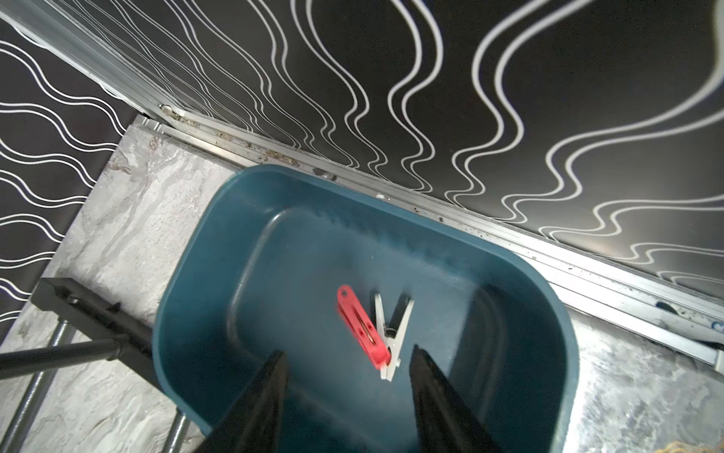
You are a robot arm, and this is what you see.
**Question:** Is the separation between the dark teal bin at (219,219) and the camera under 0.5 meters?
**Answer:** yes

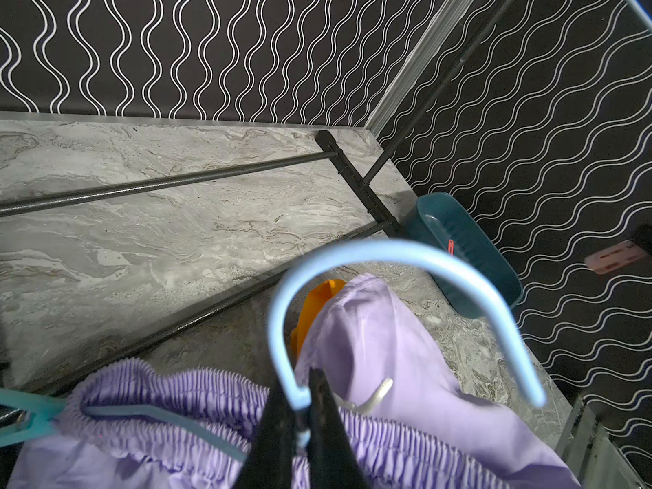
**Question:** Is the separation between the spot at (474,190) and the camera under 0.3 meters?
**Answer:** no

